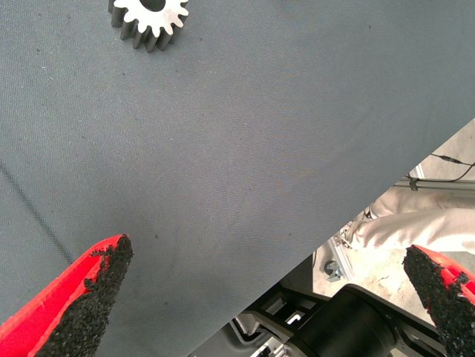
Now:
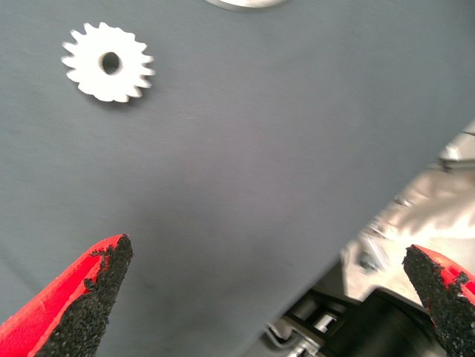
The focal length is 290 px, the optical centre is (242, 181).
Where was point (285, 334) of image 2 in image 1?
[250, 329]
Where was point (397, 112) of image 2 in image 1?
[397, 106]
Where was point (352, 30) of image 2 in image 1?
[368, 21]
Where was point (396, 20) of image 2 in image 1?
[405, 21]
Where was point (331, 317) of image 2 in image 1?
[297, 315]
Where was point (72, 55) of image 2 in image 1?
out of view
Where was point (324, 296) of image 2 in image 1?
[293, 292]
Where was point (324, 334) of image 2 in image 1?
[292, 327]
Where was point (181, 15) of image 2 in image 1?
out of view
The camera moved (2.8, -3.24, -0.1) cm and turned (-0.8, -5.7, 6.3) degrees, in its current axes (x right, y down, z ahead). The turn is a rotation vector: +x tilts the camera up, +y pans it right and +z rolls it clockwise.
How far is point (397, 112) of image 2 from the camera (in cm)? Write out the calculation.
Same point in image 1: (397, 106)
Lens distortion: small
Corrected for the turn = (397, 106) rotated by (0.8, 5.7, -6.3) degrees = (427, 78)
Shift in y = 78 - 112 = -34 px
Pixels from centre = 78 - 181 = -103 px
Depth = (focal length × move down - pixels from centre × move ahead) / shift = (290 × (-3.24) - (-103) × (-0.1)) / (-34) = (-939.6 - 10.3) / (-34) = -949.9 / (-34) = 27.9 cm
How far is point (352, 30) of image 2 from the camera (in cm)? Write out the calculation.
Same point in image 1: (368, 21)
Lens distortion: small
Corrected for the turn = (368, 21) rotated by (0.8, 5.7, -6.3) degrees = (385, -7)
Shift in y = -7 - 30 = -37 px
Pixels from centre = -7 - 181 = -188 px
Depth = (focal length × move down - pixels from centre × move ahead) / shift = (290 × (-3.24) - (-188) × (-0.1)) / (-37) = (-939.6 - 18.8) / (-37) = -958.4 / (-37) = 25.9 cm
